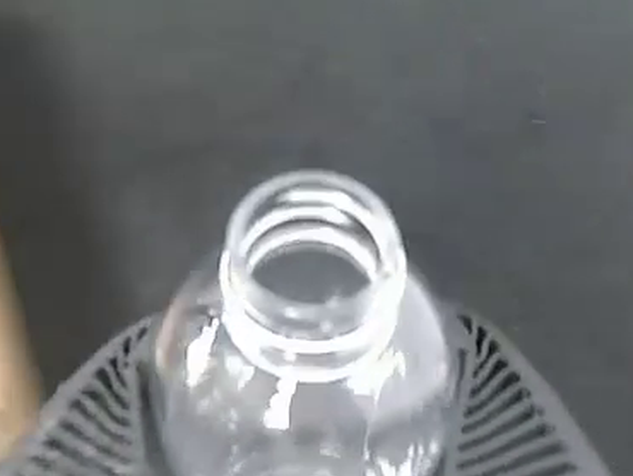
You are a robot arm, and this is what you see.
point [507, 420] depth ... 4.0 inches.
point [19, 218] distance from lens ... 9.0 inches.
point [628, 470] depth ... 8.7 inches.
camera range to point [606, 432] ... 8.8 inches.
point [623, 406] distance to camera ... 8.9 inches.
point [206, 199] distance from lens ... 9.3 inches.
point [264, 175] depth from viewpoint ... 9.4 inches.
